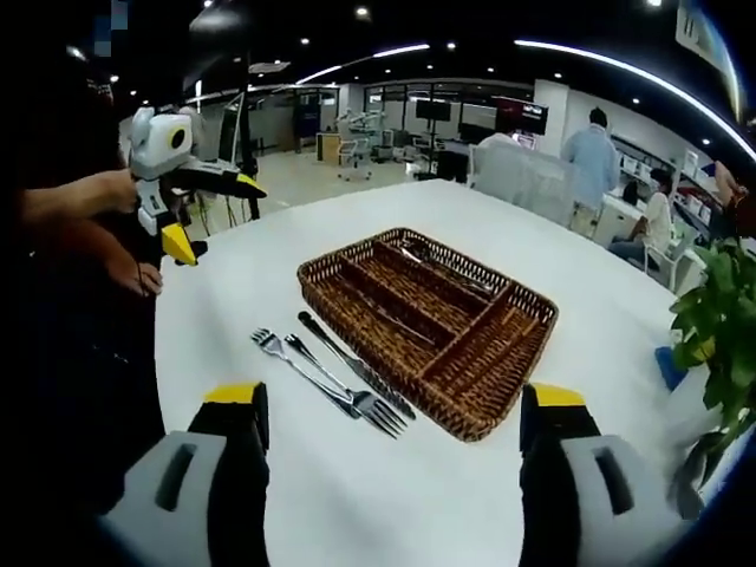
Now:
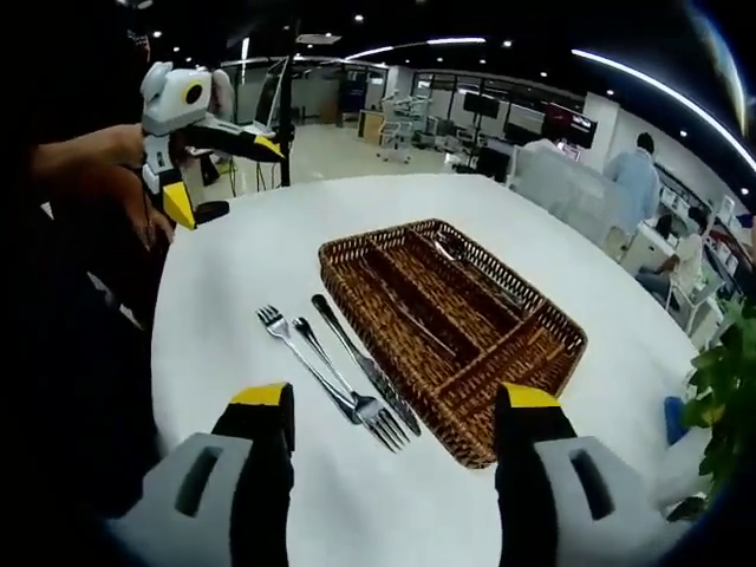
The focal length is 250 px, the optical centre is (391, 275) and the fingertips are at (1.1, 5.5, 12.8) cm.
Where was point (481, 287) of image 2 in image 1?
[449, 281]
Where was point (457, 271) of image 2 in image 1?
[425, 270]
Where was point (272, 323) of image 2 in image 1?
[266, 342]
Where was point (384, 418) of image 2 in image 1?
[380, 408]
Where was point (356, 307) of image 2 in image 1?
[338, 316]
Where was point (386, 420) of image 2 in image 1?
[382, 410]
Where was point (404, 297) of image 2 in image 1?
[380, 301]
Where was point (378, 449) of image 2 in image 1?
[380, 437]
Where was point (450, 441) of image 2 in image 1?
[443, 418]
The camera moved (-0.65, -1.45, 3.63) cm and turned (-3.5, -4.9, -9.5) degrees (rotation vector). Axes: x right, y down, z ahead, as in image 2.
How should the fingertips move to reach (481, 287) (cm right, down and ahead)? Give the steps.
Match in image 1: (449, 281)
Lens distortion: too large to triangulate
Depth by eye ≈ 34.0 cm
Right of the camera ≈ 12.8 cm
Down from the camera ≈ 1.8 cm
Offset = (right, down, depth) - fingertips = (12.8, 1.8, 34.0) - (1.1, 5.5, 12.8) = (11.7, -3.7, 21.2) cm
Would closing now pinch that exact spot? no
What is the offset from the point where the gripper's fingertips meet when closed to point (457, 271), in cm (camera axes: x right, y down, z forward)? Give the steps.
Match in image 1: (425, 270)
Lens distortion: small
Corrected for the turn = (425, 270) rotated by (3.5, 4.9, 9.5) degrees = (449, 262)
Shift in y = 262 - 271 = -9 px, too small to triangulate
Depth by eye ≈ 36.9 cm
Right of the camera ≈ 10.1 cm
Down from the camera ≈ -0.6 cm
Offset = (right, down, depth) - fingertips = (10.1, -0.6, 36.9) - (1.1, 5.5, 12.8) = (9.0, -6.1, 24.1) cm
Would closing now pinch that exact spot? no
